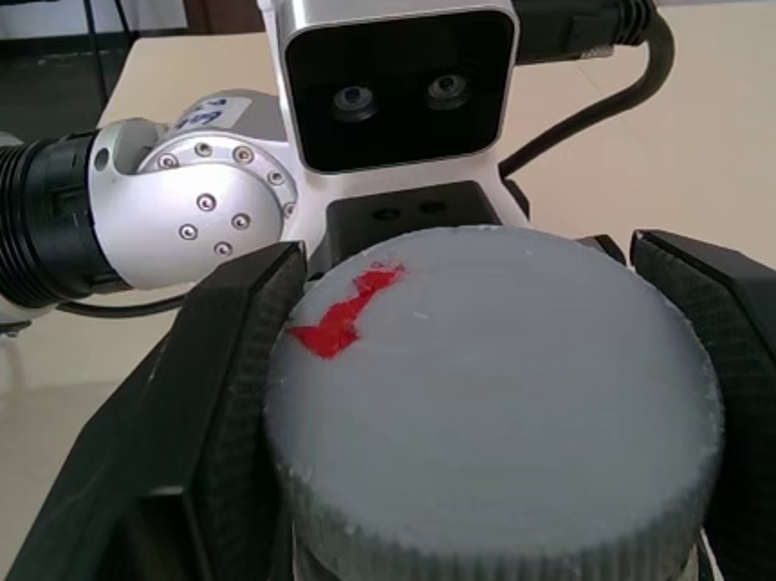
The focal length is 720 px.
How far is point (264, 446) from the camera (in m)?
0.074
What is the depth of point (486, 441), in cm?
6.8
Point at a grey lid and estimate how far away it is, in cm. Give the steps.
Location: (502, 459)
Endpoints: (267, 426), (720, 426)
Size in pixels = 720 - 267 = 453 px
Actual size: about 4.5 cm
Depth = focal length * actual size / size in pixels = 720 * 4.5 / 453 = 7.2 cm
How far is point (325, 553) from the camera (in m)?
0.066
